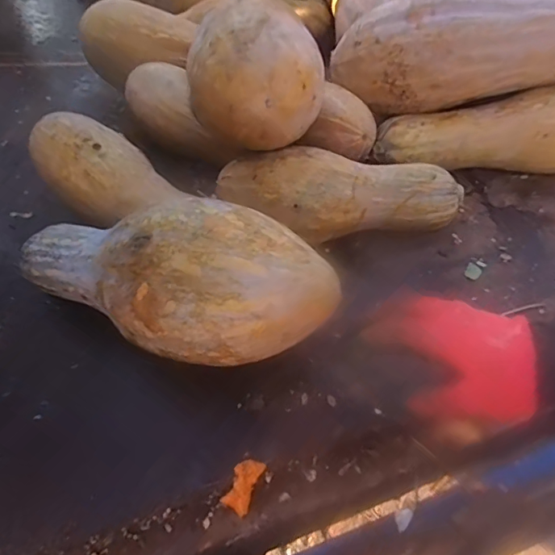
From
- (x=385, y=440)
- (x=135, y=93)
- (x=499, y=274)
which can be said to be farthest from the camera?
(x=135, y=93)

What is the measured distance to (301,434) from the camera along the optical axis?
1.482 feet

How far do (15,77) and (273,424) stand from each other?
3.187 ft

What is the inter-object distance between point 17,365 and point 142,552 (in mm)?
238

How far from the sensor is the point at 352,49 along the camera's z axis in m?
0.638

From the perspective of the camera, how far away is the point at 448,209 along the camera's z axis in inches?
22.23

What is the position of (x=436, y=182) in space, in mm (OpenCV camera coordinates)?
(193, -115, 563)

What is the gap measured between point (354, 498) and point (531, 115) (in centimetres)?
51.8

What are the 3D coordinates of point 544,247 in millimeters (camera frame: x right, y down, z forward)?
(337, -38, 583)

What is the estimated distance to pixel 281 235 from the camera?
0.414 m

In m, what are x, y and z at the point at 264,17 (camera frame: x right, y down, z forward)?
(-0.013, -0.268, 0.478)

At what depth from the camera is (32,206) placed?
2.292 ft

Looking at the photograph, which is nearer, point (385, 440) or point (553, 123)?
point (385, 440)

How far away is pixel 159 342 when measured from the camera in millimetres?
426

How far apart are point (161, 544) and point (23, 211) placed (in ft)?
1.699

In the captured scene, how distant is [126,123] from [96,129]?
0.281 metres

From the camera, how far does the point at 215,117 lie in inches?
20.25

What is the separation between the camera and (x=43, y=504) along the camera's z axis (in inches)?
16.87

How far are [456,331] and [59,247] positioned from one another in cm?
41.0

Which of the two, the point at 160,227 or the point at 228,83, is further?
the point at 228,83

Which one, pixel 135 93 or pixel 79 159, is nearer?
pixel 79 159

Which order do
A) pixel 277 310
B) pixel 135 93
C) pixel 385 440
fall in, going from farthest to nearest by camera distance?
pixel 135 93 > pixel 385 440 > pixel 277 310

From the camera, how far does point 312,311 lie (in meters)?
0.396
